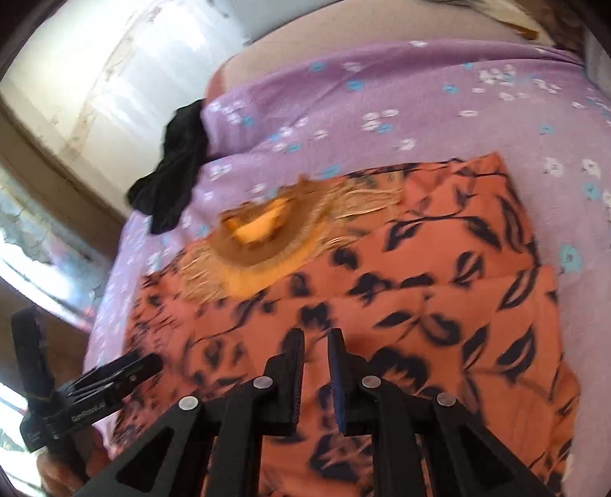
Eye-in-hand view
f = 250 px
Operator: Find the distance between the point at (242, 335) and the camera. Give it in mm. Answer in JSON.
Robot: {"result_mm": 161}
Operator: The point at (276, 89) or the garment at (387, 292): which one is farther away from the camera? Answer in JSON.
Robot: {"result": "point at (276, 89)"}
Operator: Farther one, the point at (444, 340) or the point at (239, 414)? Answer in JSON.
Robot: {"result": "point at (444, 340)"}
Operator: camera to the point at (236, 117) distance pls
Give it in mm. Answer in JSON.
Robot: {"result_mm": 420}
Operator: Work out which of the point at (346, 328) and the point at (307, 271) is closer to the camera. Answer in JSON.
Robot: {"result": "point at (346, 328)"}
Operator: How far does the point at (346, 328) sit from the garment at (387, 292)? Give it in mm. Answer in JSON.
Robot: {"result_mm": 32}
